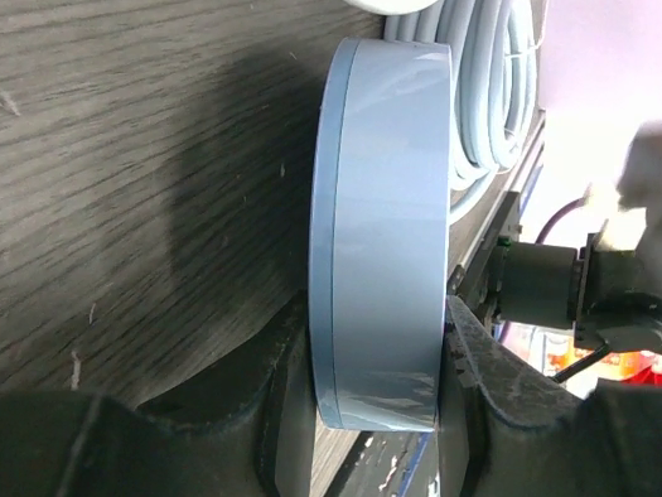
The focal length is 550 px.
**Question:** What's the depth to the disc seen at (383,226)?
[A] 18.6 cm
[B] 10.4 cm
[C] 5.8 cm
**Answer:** [B] 10.4 cm

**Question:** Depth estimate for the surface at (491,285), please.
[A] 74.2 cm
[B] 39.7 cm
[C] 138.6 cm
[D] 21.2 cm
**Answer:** [B] 39.7 cm

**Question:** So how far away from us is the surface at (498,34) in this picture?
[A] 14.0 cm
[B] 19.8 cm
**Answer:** [B] 19.8 cm

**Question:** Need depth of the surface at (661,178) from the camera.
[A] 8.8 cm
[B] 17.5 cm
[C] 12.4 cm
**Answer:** [C] 12.4 cm

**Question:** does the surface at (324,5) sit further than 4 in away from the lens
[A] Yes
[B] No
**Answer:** [A] Yes

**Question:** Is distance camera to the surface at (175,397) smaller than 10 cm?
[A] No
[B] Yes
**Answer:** [B] Yes

